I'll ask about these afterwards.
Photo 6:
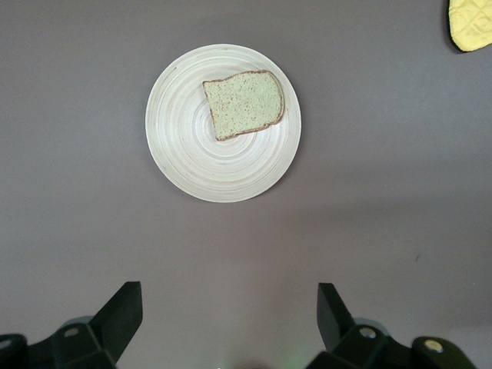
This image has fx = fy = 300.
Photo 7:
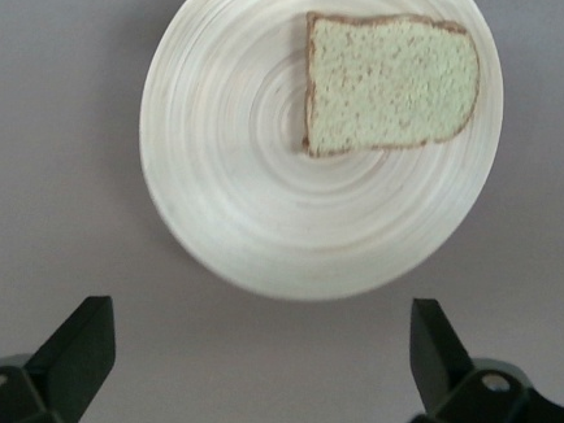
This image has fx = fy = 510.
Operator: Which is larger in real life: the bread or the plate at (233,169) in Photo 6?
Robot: The plate.
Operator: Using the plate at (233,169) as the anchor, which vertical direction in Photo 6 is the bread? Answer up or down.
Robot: Up.
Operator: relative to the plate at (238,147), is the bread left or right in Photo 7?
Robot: Right.
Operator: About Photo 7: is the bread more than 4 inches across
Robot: Yes.
